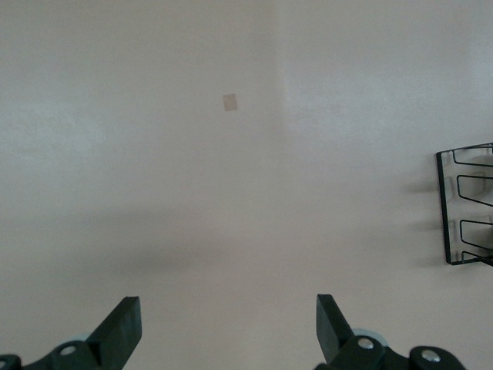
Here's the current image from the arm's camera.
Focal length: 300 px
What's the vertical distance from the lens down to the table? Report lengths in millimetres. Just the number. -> 565
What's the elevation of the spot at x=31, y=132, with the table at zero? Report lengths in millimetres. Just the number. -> 0
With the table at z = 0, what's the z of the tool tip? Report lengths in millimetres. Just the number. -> 408
